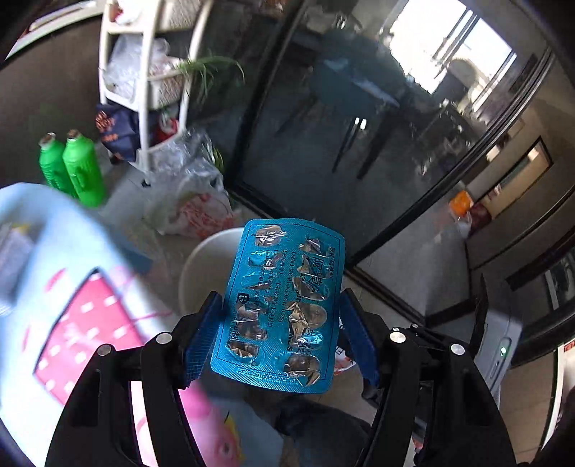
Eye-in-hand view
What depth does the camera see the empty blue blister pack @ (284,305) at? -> Around 120 millimetres.
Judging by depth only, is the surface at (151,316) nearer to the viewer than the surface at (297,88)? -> Yes.
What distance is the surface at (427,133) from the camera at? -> Around 473 millimetres.
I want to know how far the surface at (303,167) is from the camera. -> Around 761 millimetres.
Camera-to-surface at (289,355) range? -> Around 107 millimetres.
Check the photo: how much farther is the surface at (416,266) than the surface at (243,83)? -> Around 658 millimetres.
